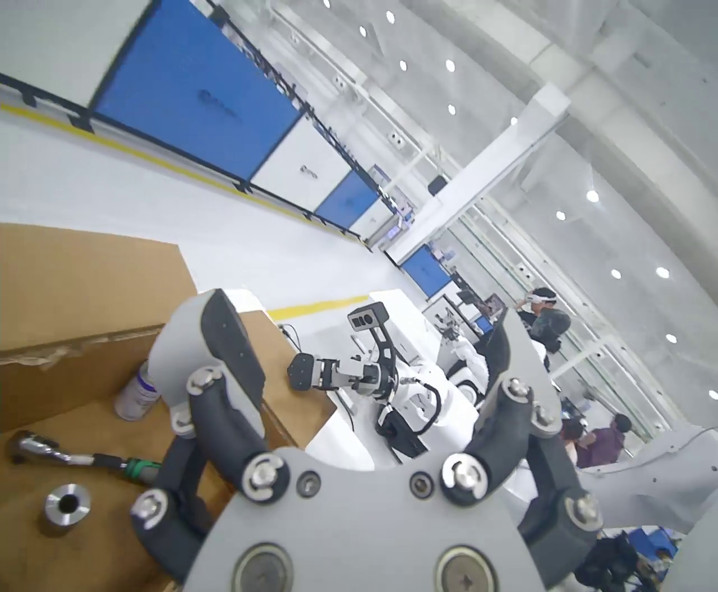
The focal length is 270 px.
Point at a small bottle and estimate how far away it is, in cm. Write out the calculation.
Location: (136, 399)
Opposite edges: (127, 384), (152, 404)
Size in the image = sqrt((152 - 127)^2 + (404 - 384)^2) = 32 px
Real size ≈ 4.1 cm
Depth = focal length * real size / size in the image = 270 * 4.1 / 32 = 34.6 cm
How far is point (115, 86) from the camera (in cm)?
156.1
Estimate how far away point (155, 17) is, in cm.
140.8
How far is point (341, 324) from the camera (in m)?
2.700
